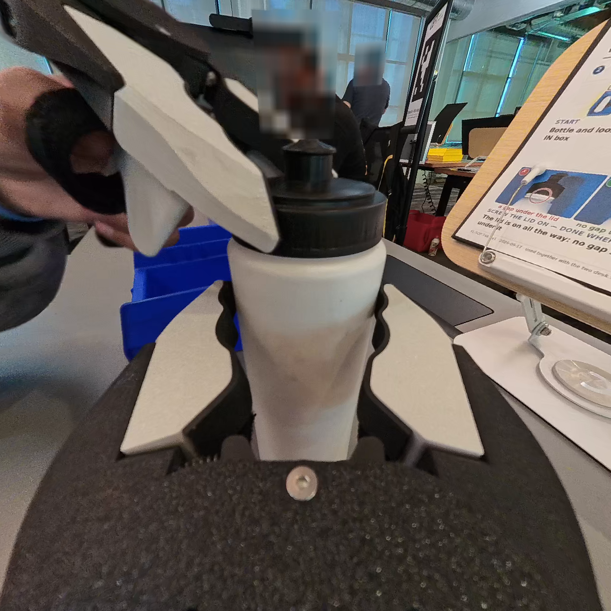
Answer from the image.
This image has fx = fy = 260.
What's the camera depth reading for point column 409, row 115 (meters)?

0.884

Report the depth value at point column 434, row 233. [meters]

2.316

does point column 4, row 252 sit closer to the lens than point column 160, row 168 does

No.

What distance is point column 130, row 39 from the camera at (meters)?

0.088

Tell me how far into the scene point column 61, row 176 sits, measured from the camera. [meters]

0.087

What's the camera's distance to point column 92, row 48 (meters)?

0.069

